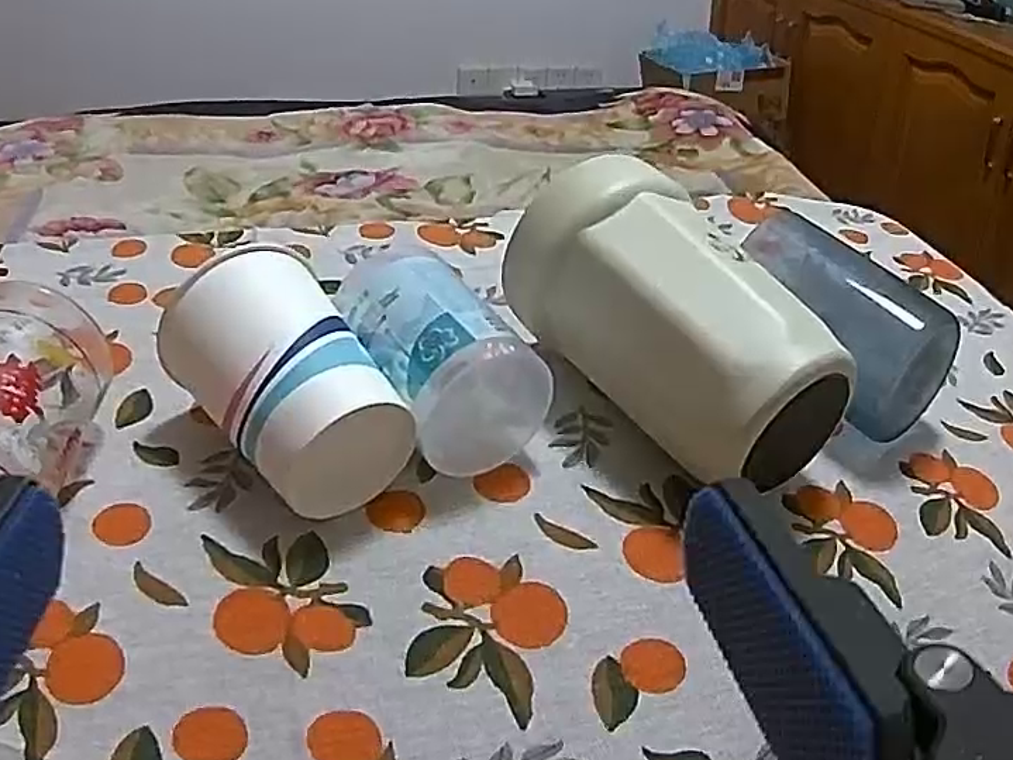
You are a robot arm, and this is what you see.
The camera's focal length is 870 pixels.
1. For a two-finger grasp, how wide is the large cream mug?
A. 14.7 centimetres B. 7.4 centimetres
B. 7.4 centimetres
2. Quick one: depth of the large cream mug?
A. 12.6 centimetres B. 28.2 centimetres C. 18.8 centimetres
B. 28.2 centimetres
3. For this photo, is the floral quilt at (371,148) or the table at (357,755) closer to the camera?
A. the table B. the floral quilt
A. the table
